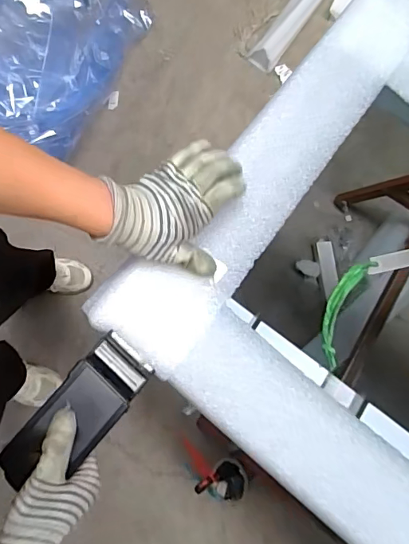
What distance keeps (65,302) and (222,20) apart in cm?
116.0

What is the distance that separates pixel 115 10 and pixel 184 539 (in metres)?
1.634

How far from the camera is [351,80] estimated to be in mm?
537

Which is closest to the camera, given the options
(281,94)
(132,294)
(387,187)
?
(132,294)

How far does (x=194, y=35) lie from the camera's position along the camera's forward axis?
155.5 centimetres

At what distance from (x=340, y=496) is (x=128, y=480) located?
90.7 cm

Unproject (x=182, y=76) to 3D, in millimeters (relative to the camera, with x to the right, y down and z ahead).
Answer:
(-77, -690, 1513)

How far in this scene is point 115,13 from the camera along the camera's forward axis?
143.7 centimetres

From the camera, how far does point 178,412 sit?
4.294 ft

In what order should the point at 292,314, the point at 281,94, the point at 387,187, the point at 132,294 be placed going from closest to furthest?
1. the point at 132,294
2. the point at 281,94
3. the point at 387,187
4. the point at 292,314

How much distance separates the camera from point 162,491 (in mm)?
1356

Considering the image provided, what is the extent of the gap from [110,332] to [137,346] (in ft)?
0.096

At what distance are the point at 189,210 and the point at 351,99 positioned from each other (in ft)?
0.853

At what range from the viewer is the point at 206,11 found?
1.587 metres

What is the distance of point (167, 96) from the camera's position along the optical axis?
149.7 cm

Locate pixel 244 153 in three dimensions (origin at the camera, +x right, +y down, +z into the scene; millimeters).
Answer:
(43, -134, 501)

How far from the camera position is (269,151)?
511 millimetres

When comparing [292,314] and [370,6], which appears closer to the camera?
[370,6]

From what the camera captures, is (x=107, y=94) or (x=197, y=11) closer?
(x=107, y=94)

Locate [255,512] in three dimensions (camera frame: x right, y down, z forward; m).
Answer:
(0.120, 0.613, 1.324)

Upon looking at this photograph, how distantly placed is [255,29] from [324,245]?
82.1cm

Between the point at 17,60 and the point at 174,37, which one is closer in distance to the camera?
the point at 17,60

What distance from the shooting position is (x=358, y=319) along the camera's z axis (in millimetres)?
1403
